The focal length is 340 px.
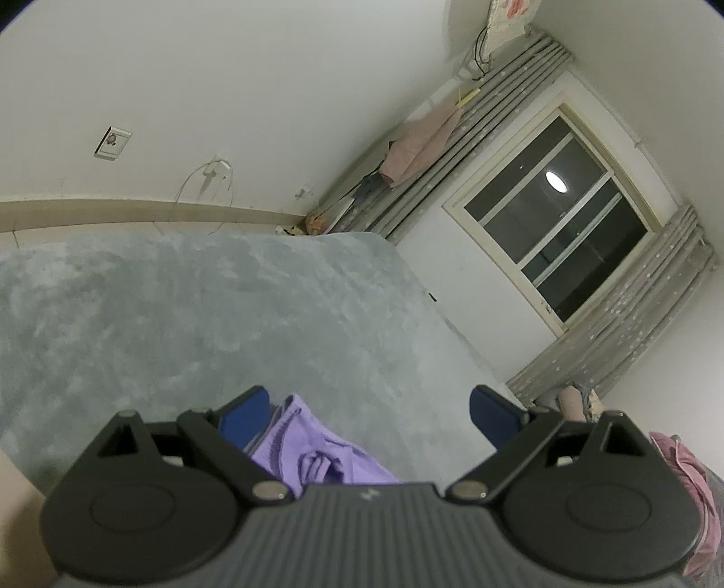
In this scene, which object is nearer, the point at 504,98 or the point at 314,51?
the point at 314,51

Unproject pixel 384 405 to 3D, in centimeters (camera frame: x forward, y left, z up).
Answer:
(44.2, -2.0, -12.7)

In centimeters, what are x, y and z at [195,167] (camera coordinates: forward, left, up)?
(101.5, 62.6, 51.8)

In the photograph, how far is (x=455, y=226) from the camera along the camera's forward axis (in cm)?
232.6

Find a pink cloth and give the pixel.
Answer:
[691,486]

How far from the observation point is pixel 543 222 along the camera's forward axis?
2.32 metres

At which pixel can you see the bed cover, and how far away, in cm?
(181, 326), 24.5 cm

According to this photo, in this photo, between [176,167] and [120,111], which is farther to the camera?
[176,167]

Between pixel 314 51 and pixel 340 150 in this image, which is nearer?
pixel 314 51

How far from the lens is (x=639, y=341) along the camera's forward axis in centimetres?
209.3

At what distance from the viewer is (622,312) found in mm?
2046

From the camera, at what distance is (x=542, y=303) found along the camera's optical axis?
2.35 meters

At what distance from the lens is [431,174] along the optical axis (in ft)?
6.94

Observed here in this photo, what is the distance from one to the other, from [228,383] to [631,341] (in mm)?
2898

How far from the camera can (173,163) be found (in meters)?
0.90

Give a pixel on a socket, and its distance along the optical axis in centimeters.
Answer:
(112, 143), 61.5 centimeters

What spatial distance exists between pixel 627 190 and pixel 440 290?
6.149 ft

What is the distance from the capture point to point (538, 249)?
93.30 inches

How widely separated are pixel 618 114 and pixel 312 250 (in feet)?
9.23

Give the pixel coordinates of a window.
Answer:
[561, 235]

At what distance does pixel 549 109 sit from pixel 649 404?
2.35 meters
